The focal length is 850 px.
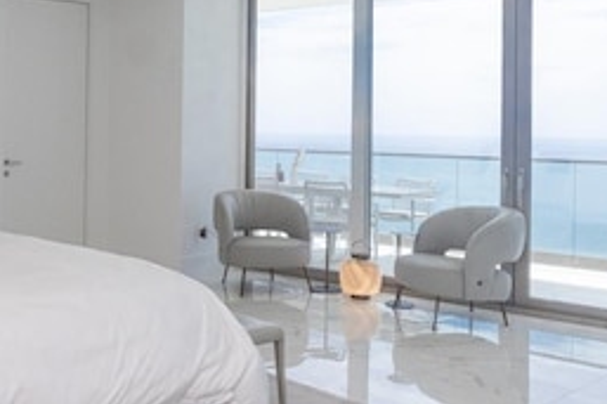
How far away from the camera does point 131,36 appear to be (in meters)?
6.90

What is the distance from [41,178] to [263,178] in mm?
1827

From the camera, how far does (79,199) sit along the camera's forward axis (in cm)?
688

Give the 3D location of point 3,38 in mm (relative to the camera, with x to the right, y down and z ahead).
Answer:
(-2216, -1201, 6137)

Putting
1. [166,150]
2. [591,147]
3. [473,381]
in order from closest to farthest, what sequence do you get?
[473,381] < [591,147] < [166,150]

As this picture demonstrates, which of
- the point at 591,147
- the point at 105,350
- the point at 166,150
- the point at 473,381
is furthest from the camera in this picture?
the point at 166,150

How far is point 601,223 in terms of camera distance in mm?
5625

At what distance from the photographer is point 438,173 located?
623 cm

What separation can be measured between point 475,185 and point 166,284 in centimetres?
349

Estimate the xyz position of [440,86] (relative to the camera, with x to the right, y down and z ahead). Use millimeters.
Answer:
(950, -814, 6178)

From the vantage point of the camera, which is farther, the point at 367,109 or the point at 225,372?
the point at 367,109

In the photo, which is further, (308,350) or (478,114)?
(478,114)

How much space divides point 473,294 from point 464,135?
1.33 m

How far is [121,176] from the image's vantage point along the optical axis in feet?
23.0

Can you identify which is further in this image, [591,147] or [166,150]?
[166,150]

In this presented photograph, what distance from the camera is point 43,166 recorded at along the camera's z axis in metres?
6.59

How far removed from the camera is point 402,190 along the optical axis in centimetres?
643

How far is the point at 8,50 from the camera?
6.24 m

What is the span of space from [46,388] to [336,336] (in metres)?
2.86

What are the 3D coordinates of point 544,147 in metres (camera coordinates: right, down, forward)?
(1.54, -0.35, 5.72)

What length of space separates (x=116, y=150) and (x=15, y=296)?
4.55 metres

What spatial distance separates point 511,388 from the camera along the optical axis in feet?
13.6

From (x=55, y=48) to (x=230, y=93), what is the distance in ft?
4.77
